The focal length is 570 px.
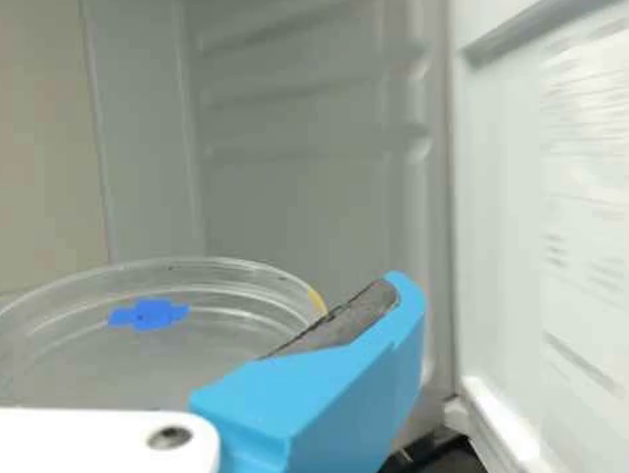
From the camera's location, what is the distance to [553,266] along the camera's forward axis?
7.95 inches

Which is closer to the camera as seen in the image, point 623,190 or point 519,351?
point 623,190

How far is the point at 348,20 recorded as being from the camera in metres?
0.362

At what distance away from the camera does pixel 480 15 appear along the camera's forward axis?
0.257 metres

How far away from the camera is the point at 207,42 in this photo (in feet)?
1.640

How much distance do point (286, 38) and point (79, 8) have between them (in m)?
0.179

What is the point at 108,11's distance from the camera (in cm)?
48.5

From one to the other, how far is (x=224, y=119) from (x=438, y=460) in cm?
32.1

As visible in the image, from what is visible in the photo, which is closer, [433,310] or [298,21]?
[433,310]

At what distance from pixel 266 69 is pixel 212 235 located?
0.559ft

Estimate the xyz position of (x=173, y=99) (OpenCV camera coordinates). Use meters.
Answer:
(-0.126, -0.123, 0.523)

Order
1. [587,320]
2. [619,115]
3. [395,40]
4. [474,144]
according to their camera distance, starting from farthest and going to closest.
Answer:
1. [395,40]
2. [474,144]
3. [587,320]
4. [619,115]

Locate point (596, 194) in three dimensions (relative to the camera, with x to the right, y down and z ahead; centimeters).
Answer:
(8.5, -1.3, 16.9)

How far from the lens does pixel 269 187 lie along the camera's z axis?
0.461m

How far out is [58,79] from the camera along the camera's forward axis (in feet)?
1.545

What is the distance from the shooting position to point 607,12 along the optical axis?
0.519ft

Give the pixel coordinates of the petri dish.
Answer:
(74, 353)

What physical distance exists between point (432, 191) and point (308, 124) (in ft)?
0.416
